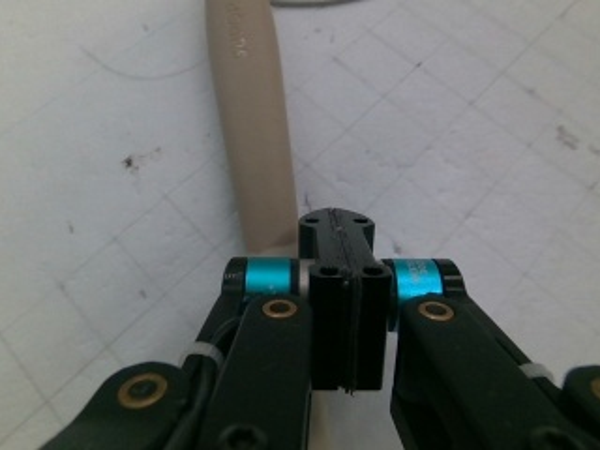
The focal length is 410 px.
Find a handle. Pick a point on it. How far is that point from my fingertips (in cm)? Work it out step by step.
Where the fingertips would meet: pixel (327, 251), depth ≈ 11.4 cm
Handle: pixel (240, 30), depth ≈ 12.5 cm
Forward = object depth − fingertip depth = 12.5 − 11.4 = 1.1 cm
Right of the fingertips ≈ -2.6 cm
Down from the fingertips ≈ -6.7 cm
Total distance = √(forward² + right² + down²) = √(1.1² + (-2.6)² + (-6.7)²) = 7.3 cm
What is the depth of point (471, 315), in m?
0.066
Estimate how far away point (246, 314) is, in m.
0.065
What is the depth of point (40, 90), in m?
0.144
